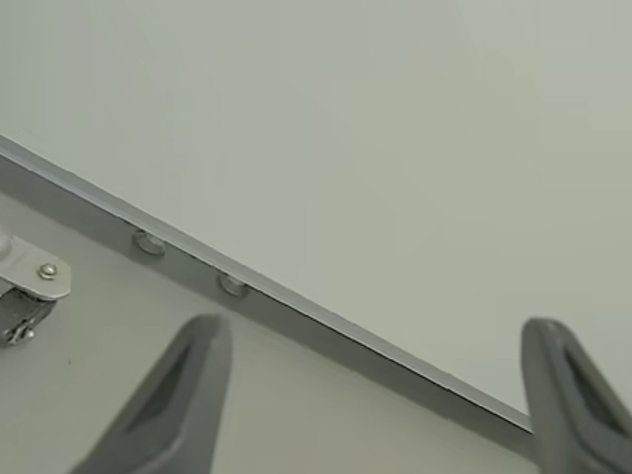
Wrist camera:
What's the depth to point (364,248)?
The depth of point (364,248) is 69 cm.
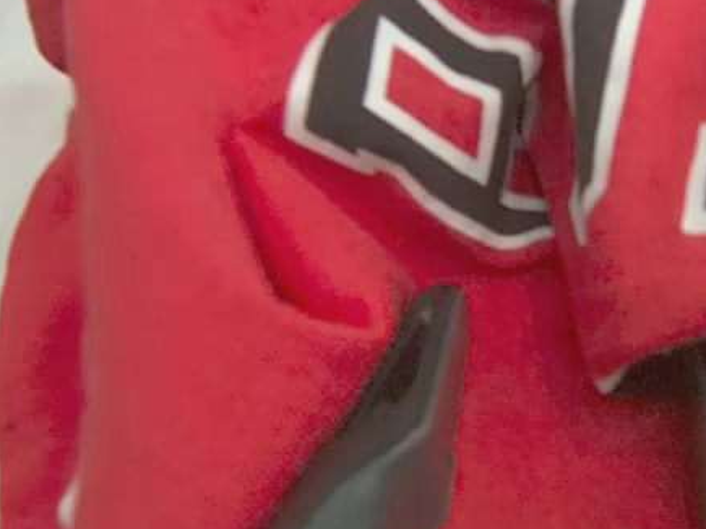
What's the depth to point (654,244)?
The depth of point (654,244) is 8 cm.
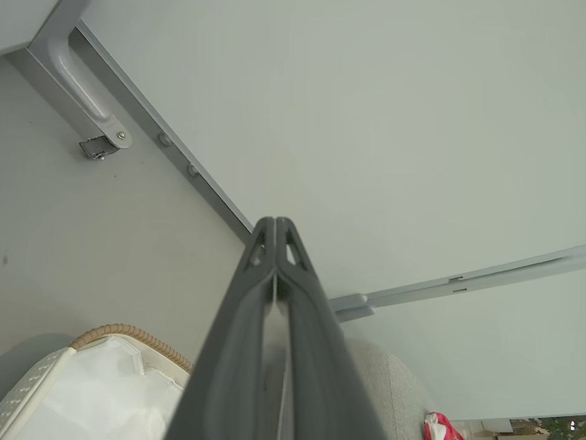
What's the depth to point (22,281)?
The depth of point (22,281) is 37 cm.
